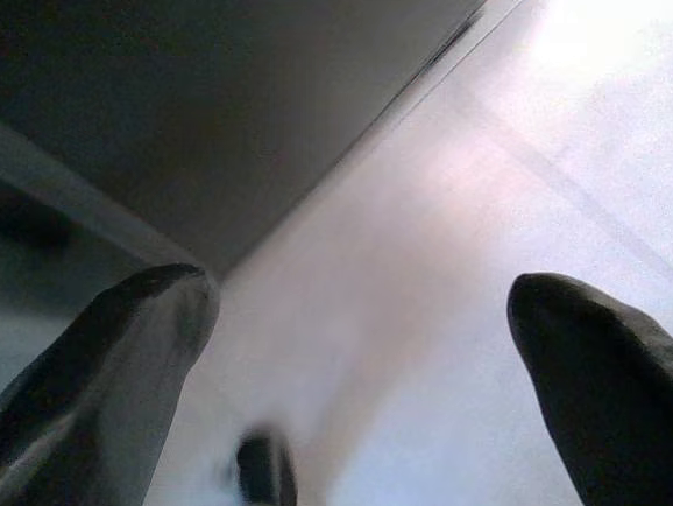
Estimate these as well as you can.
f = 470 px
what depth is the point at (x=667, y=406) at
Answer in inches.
2.4
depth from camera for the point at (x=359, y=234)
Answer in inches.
25.3
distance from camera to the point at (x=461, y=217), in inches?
25.7
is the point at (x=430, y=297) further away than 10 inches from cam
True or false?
True
